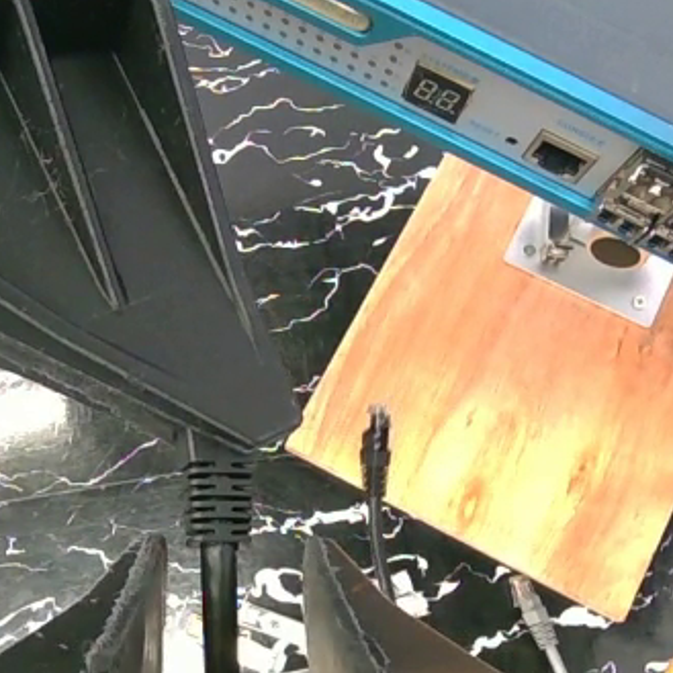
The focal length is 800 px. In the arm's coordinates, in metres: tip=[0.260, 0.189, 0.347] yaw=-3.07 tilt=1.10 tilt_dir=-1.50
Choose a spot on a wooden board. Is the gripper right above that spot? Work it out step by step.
Wooden board: at (551, 418)
Where the gripper would land: (233, 556)
Offset right in the image ≈ 0.189 m
Offset up in the image ≈ 0.113 m
Image right, in the arm's axes = (cos(yaw), sin(yaw)) = (cos(-3.07), sin(-3.07)) = (-0.997, -0.072)
Image up, in the arm's axes = (-sin(yaw), cos(yaw)) = (0.072, -0.997)
Move = offset right * image right + offset up * image up = 0.189 * (-0.997, -0.072) + 0.113 * (0.072, -0.997) = (-0.180, -0.126) m
Target = tip + move = (0.260, 0.189) + (-0.180, -0.126) = (0.080, 0.063) m
Distance to move = sqrt((-0.180)^2 + (-0.126)^2) = 0.220 m
Lined up (within 0.02 m)? 0.220 >= 0.02, so no
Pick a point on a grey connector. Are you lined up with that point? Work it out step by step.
Grey connector: at (528, 602)
Where the gripper would land: (233, 556)
Offset right in the image ≈ 0.168 m
Offset up in the image ≈ 0.004 m
Image right, in the arm's axes = (cos(yaw), sin(yaw)) = (cos(-3.07), sin(-3.07)) = (-0.997, -0.072)
Image up, in the arm's axes = (-sin(yaw), cos(yaw)) = (0.072, -0.997)
Move = offset right * image right + offset up * image up = 0.168 * (-0.997, -0.072) + 0.004 * (0.072, -0.997) = (-0.167, -0.016) m
Target = tip + move = (0.260, 0.189) + (-0.167, -0.016) = (0.093, 0.173) m
Distance to move = sqrt((-0.167)^2 + (-0.016)^2) = 0.168 m
Lined up (within 0.02 m)? 0.168 >= 0.02, so no
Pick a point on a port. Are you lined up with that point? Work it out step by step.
Port: at (551, 152)
Where the gripper would land: (233, 556)
Offset right in the image ≈ 0.082 m
Offset up in the image ≈ 0.107 m
Image right, in the arm's axes = (cos(yaw), sin(yaw)) = (cos(-3.07), sin(-3.07)) = (-0.997, -0.072)
Image up, in the arm's axes = (-sin(yaw), cos(yaw)) = (0.072, -0.997)
Move = offset right * image right + offset up * image up = 0.082 * (-0.997, -0.072) + 0.107 * (0.072, -0.997) = (-0.074, -0.113) m
Target = tip + move = (0.260, 0.189) + (-0.074, -0.113) = (0.186, 0.076) m
Distance to move = sqrt((-0.074)^2 + (-0.113)^2) = 0.135 m
Lined up (within 0.02 m)? 0.135 >= 0.02, so no
